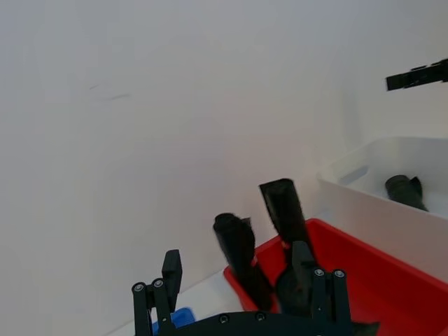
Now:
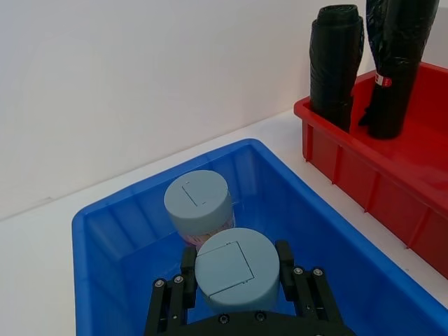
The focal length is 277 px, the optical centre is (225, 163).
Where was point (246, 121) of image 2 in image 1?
[203, 278]
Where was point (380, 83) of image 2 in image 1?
[284, 246]
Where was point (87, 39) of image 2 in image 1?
[73, 250]
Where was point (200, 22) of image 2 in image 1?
[152, 221]
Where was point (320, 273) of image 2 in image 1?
on the gripper
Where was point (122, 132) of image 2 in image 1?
[101, 307]
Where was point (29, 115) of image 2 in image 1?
[31, 309]
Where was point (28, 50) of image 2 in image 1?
[34, 266]
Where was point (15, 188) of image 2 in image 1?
out of view
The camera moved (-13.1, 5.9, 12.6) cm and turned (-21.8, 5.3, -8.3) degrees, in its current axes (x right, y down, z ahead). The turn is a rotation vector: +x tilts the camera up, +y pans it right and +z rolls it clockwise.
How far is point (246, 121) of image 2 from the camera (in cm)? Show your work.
Match in image 1: (203, 278)
Lens distortion: small
With the camera's turn undone = (203, 278) rotated by (21.8, -5.3, 8.3) degrees = (171, 162)
Shift in x = 171 - 246 = -75 px
Pixels from centre = 171 - 225 = -54 px
Depth = (focal length · move right - pixels from centre · move ahead) / shift = (277 · (-13.1) - (-54) · 12.6) / (-75) = (-3628.7 - (-680.4)) / (-75) = -2948.3 / (-75) = 39.3 cm
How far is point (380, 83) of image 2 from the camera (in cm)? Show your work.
Match in image 1: (284, 246)
Lens distortion: small
With the camera's turn undone = (284, 246) rotated by (21.8, -5.3, 8.3) degrees = (251, 143)
Shift in x = 251 - 380 = -129 px
Pixels from centre = 251 - 225 = 26 px
Depth = (focal length · move right - pixels from centre · move ahead) / shift = (277 · (-13.1) - 26 · 12.6) / (-129) = (-3628.7 - 327.6) / (-129) = -3956.3 / (-129) = 30.7 cm
